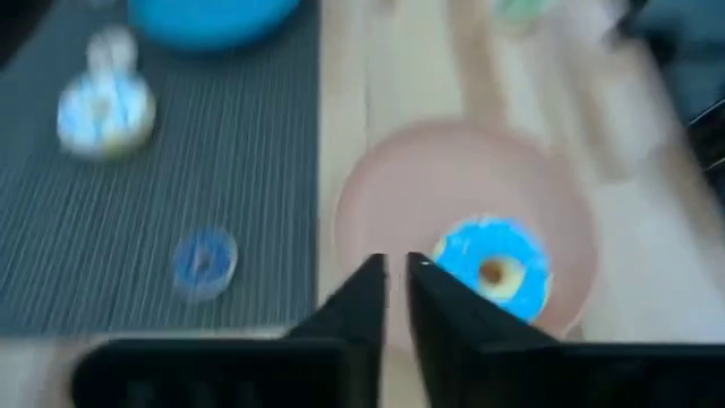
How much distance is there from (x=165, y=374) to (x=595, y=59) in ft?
1.494

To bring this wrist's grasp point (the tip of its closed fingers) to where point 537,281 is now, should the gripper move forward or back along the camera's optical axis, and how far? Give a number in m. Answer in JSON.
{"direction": "forward", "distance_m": 0.134}

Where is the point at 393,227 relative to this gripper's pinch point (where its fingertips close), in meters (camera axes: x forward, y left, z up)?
(0.185, -0.012, 0.004)

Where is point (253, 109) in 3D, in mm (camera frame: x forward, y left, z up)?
(361, 111, 97)

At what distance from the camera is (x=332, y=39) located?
1.316 ft

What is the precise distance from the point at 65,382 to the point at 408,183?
0.969 feet

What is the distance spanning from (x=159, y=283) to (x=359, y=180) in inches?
7.05

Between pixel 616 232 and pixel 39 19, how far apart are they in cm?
65.7

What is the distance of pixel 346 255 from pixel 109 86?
28.1cm

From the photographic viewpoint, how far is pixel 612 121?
0.338m

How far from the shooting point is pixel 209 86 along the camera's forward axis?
1.238ft

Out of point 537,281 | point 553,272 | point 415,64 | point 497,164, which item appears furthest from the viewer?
point 415,64

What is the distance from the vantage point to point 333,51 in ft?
1.287

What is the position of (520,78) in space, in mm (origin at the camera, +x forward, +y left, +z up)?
(366, -155, 129)

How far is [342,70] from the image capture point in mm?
380

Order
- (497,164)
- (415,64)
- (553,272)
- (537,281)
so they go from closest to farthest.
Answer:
(537,281) → (553,272) → (497,164) → (415,64)

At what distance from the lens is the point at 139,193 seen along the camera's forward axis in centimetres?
32.6

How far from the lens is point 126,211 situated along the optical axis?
1.046ft

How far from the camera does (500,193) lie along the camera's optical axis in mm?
303

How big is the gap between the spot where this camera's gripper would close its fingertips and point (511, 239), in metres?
0.174

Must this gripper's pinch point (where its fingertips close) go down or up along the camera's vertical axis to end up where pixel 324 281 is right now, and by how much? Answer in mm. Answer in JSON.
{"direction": "down", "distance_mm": 38}

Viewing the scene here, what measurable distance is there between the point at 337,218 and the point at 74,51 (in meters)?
0.381

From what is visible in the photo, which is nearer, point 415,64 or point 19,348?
point 19,348

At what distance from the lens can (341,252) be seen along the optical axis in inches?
10.77

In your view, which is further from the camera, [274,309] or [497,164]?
[497,164]

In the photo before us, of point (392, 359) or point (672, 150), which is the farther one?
point (672, 150)

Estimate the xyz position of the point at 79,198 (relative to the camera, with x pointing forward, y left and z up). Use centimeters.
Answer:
(32.6, 25.6, 0.8)
